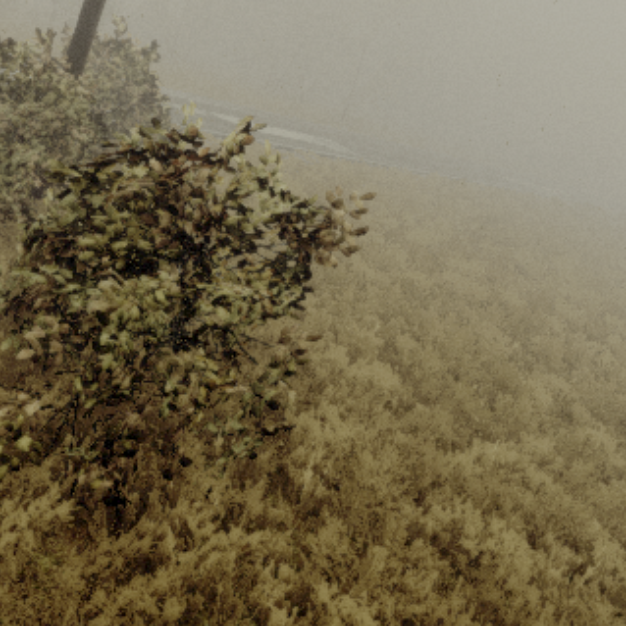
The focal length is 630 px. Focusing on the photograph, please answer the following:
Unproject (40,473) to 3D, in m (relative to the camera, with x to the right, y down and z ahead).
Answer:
(-1.99, 1.15, 4.56)

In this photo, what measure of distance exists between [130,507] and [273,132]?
21.2 meters

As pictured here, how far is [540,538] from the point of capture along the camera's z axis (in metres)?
6.50

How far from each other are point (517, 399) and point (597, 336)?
5.30 meters

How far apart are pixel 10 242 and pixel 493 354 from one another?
7.05 metres

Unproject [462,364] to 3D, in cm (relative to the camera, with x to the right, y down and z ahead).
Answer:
(209, 68, 917)

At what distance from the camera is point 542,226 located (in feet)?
80.2

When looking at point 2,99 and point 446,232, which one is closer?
point 2,99

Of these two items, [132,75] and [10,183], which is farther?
[132,75]

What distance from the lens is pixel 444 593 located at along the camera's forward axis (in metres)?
5.48

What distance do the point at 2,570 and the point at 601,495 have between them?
19.3ft

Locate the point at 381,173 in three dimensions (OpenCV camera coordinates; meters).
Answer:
(2.40, -5.05, 22.23)

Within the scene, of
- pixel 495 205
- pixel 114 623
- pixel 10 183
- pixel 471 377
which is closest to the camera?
pixel 114 623

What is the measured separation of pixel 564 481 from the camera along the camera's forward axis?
24.3ft

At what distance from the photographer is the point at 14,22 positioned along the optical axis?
27.2 metres

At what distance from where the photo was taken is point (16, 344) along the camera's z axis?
17.8 feet

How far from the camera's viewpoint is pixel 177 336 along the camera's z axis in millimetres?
4893

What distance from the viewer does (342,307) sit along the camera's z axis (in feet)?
32.0

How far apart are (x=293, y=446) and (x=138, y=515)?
1725 millimetres

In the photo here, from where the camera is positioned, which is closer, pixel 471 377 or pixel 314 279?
pixel 471 377

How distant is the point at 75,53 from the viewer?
8252mm

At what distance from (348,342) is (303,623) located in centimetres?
442

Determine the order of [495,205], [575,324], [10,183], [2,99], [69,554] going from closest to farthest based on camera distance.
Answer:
[69,554]
[10,183]
[2,99]
[575,324]
[495,205]
